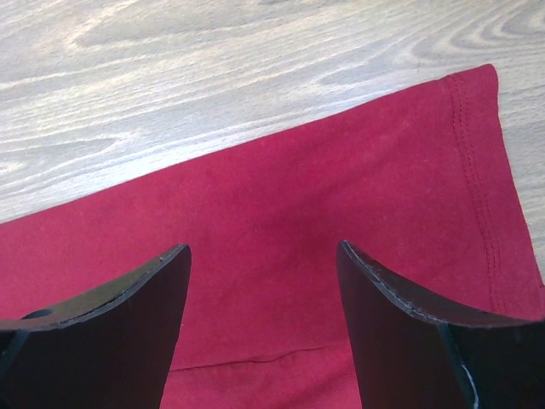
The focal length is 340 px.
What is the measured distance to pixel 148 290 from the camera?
0.327ft

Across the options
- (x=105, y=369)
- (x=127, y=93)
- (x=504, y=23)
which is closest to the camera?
(x=105, y=369)

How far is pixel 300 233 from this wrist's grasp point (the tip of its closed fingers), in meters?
0.07

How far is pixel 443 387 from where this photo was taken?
0.06 metres

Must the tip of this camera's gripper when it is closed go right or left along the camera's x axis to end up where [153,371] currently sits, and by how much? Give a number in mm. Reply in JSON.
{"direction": "left", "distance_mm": 32}

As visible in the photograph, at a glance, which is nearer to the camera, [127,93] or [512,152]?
[512,152]

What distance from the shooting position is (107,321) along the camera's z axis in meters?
0.08

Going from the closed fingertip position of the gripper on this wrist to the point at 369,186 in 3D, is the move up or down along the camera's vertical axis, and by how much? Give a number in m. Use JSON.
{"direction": "up", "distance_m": 0.032}

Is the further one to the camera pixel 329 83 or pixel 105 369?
pixel 329 83

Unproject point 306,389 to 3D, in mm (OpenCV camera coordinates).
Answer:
(22, 121, 221)

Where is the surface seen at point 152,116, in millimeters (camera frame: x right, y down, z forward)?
(-82, -61, 228)

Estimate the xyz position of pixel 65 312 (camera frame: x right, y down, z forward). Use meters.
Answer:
(-0.047, 0.024, 0.075)

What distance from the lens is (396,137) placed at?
0.20 m

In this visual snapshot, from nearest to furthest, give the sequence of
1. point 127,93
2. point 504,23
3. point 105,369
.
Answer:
point 105,369 < point 504,23 < point 127,93

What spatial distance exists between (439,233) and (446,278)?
2.7 cm

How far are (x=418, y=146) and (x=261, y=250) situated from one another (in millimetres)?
116

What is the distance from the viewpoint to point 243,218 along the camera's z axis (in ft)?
0.72

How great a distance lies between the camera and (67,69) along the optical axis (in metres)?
0.23

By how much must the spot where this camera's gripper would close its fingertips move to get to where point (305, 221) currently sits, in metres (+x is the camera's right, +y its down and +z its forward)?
(0.025, -0.010, 0.066)

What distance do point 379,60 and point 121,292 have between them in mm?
192

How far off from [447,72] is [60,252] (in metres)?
0.28

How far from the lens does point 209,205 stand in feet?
0.73

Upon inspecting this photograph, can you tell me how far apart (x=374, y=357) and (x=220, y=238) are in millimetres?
145

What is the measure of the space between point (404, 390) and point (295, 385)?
16.9 cm

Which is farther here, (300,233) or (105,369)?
(300,233)

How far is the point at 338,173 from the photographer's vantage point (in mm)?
209

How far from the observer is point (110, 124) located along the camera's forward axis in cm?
23.2
